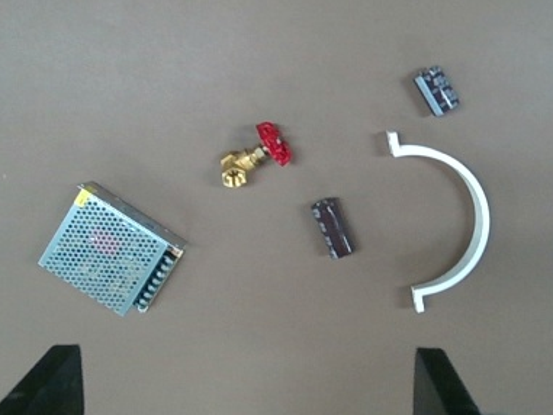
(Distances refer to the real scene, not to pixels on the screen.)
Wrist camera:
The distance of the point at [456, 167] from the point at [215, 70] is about 10.9 inches.
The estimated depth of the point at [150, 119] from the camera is 24.3 inches.
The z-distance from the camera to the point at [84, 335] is 26.4 inches.
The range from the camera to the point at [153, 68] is 23.9 inches.
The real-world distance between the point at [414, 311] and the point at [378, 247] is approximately 3.4 inches.
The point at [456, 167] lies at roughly 23.2 inches from the camera.
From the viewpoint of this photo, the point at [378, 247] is 24.9 inches away.
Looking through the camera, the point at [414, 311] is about 25.4 inches away.
